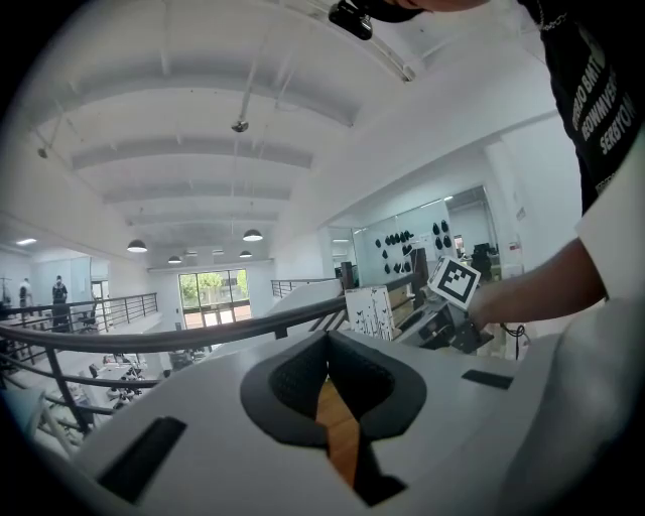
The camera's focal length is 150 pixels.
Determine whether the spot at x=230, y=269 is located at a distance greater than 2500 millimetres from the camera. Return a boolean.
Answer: True
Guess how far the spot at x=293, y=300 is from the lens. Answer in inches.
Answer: About 87.6 inches
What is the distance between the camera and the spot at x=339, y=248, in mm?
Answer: About 4640 millimetres
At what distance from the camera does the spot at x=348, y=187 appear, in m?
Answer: About 2.461 metres
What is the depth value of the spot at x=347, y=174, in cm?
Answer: About 243.1 centimetres
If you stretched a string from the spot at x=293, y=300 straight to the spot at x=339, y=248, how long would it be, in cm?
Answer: About 274.6 centimetres
